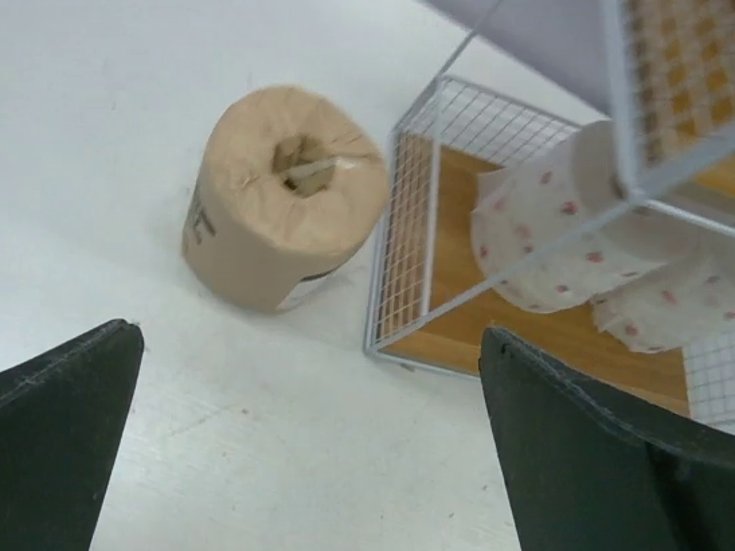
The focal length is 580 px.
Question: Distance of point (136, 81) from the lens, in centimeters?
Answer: The camera is 41.7cm from point (136, 81).

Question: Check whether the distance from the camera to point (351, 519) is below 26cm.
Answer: no

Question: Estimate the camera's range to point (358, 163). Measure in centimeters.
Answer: 33.1cm, roughly.

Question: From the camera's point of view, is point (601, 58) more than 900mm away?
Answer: no

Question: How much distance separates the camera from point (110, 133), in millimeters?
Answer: Depth: 396mm.

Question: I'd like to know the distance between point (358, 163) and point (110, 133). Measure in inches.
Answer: I get 7.5in.

